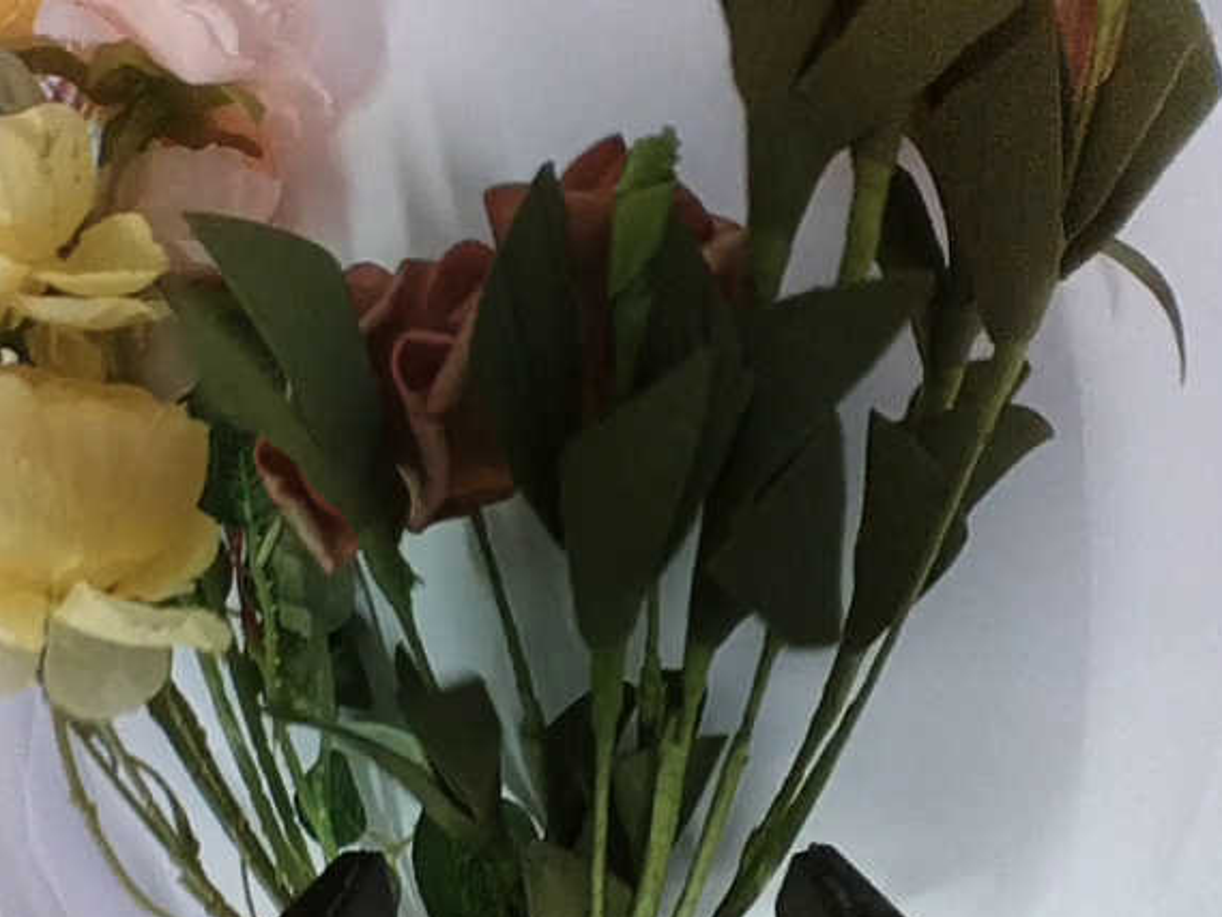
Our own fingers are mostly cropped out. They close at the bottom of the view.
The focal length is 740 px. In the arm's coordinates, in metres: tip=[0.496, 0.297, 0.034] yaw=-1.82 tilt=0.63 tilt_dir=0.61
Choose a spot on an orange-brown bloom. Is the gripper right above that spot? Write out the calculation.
Orange-brown bloom: pixel (430, 366)
Going straight down, the gripper lands at: (643, 843)
Gap right in the image ≈ -0.022 m
Gap up in the image ≈ 0.071 m
Image right, in the arm's axes = (cos(yaw), sin(yaw)) = (cos(-1.82), sin(-1.82)) = (-0.247, -0.969)
Image up, in the arm's axes = (-sin(yaw), cos(yaw)) = (0.969, -0.247)
Move = gap right · image right + gap up · image up = -0.022 · (-0.247, -0.969) + 0.071 · (0.969, -0.247) = (0.074, 0.004) m
Target = tip + move = (0.496, 0.297) + (0.074, 0.004) = (0.570, 0.301) m
Distance to move = √(0.074² + 0.004²) = 0.074 m
Lined up (within 0.02 m)? 0.074 ≥ 0.02, so no
